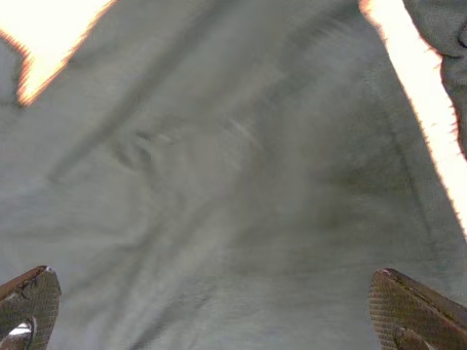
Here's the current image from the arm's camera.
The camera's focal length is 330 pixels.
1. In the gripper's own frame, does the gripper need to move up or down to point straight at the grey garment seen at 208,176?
down
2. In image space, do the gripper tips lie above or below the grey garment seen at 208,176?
below
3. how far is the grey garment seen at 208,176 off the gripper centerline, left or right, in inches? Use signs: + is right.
-0.2
